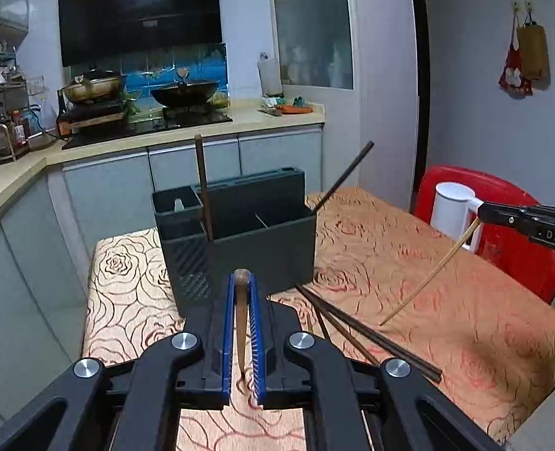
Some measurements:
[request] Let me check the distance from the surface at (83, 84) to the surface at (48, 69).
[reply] 51.8 cm.
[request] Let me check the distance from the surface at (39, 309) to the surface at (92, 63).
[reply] 122.4 cm.
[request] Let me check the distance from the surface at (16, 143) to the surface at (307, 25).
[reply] 146.4 cm.
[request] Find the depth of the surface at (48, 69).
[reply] 116.8 cm.
